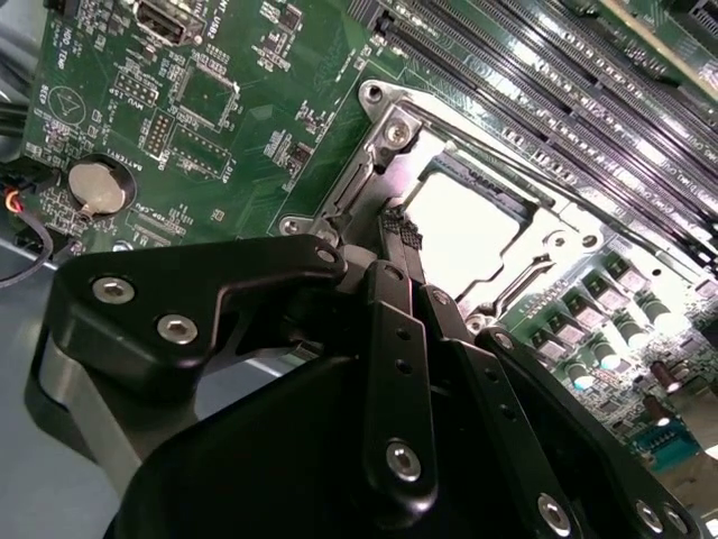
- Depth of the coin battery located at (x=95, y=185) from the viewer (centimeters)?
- approximately 15.5 cm
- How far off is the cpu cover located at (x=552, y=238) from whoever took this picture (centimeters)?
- approximately 15.6 cm
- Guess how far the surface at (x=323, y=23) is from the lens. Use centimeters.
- approximately 13.0 cm
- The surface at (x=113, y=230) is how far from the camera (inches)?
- approximately 6.8 in
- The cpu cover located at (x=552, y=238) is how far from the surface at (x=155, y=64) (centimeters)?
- approximately 14.4 cm
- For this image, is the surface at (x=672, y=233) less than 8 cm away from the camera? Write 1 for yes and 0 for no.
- 0
